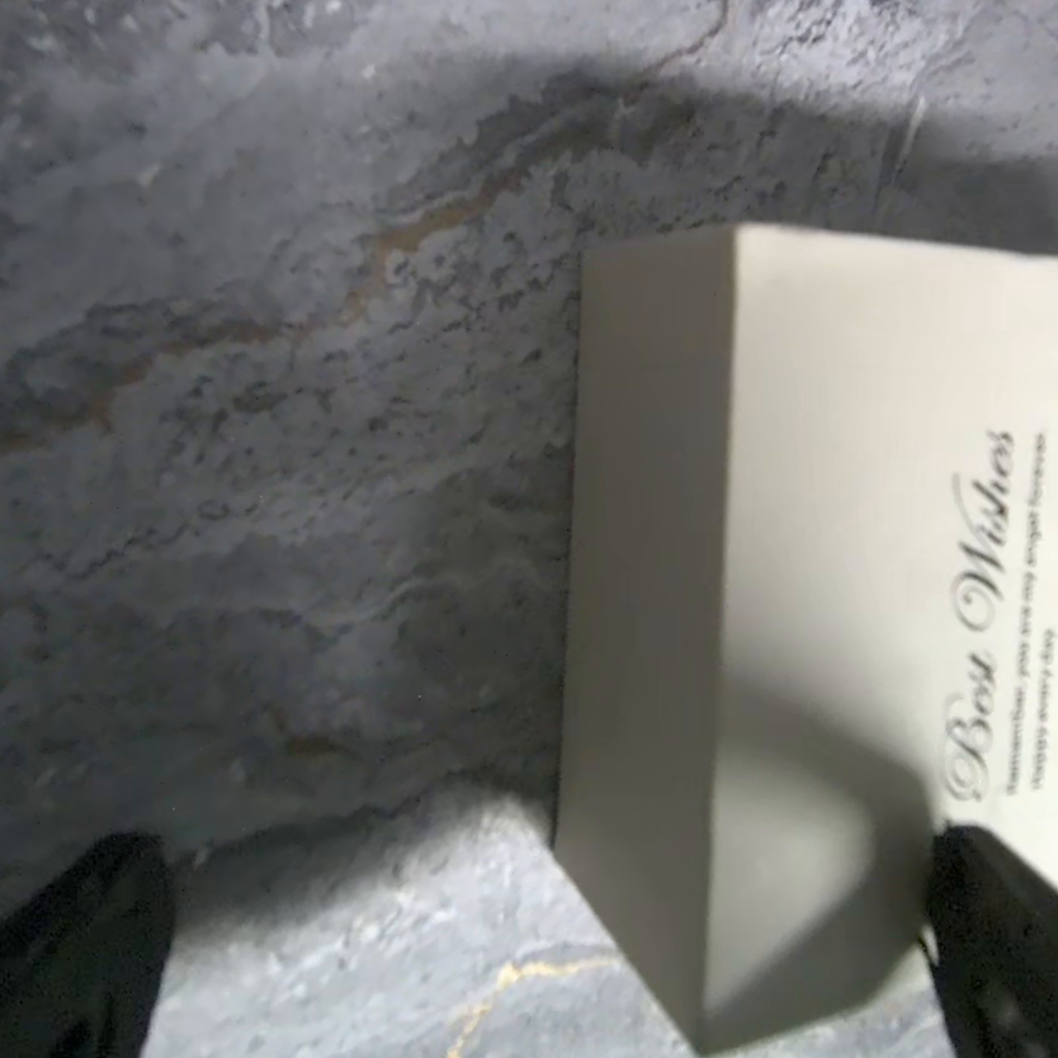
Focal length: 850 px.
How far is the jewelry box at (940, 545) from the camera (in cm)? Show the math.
Real size ≈ 6.7 cm
Endpoints: (922, 941), (955, 247)
Size in the image = √((955 - 922)² + (941 - 247)²) = 695 px
Depth = focal length × real size / size in the image = 850 × 6.7 / 695 = 8.2 cm
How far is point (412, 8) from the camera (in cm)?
9.2
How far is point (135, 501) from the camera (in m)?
0.086
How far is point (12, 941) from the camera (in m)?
0.075
